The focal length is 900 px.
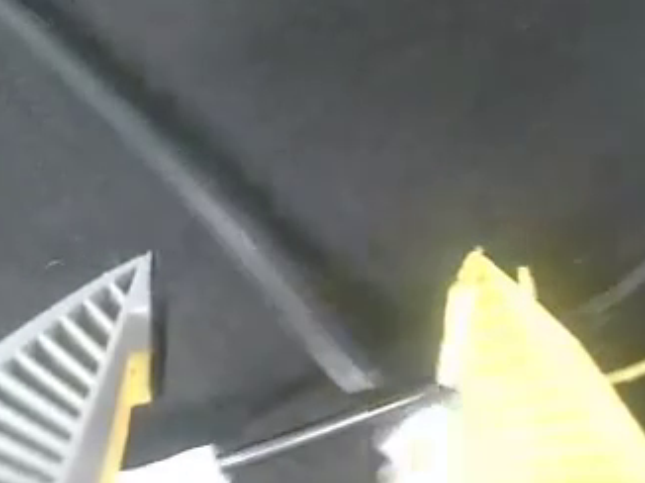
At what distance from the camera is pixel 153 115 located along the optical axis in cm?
16.2

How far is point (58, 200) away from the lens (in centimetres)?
16.6

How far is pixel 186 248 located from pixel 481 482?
0.297 ft

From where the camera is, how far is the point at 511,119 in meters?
0.162

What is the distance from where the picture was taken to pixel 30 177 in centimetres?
16.4

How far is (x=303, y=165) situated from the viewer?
164 mm

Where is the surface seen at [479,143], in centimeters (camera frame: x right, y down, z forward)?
(2.8, -1.8, 16.3)

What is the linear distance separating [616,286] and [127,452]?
97 millimetres

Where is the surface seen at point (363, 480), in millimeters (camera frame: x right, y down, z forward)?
(7, 45, 179)

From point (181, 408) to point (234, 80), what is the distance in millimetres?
64

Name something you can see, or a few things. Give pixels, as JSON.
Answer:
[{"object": "thin wire", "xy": [323, 428]}, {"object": "thick black cord", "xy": [137, 145]}]

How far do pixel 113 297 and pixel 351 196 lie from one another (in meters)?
0.062

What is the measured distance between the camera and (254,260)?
16.8 centimetres

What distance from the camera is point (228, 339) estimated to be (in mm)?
172

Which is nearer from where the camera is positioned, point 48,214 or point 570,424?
point 570,424

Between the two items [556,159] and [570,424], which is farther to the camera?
[556,159]

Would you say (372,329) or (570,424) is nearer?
(570,424)

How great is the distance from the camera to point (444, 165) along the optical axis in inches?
6.45
